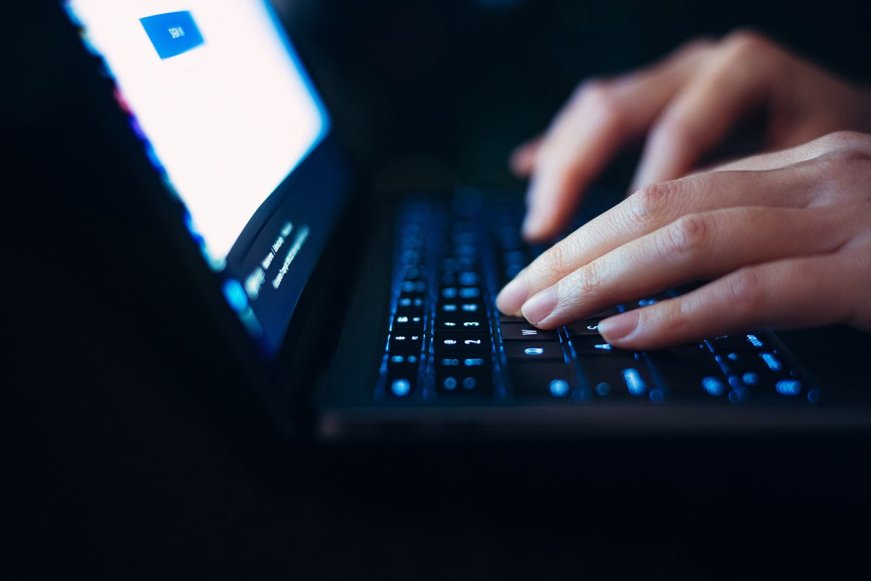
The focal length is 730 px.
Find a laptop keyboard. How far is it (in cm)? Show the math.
Position in the image: (523, 353)
Edge pixels: (395, 291), (812, 402)
Span in pixels = sqrt((812 - 395)**2 + (402 - 291)**2) = 432 px
Actual span ~ 11.0 cm
Depth = focal length * actual span / span in pixels = 730 * 11.0 / 432 = 18.6 cm
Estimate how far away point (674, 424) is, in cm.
16.3
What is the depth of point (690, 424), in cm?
16.3
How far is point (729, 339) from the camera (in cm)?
19.0
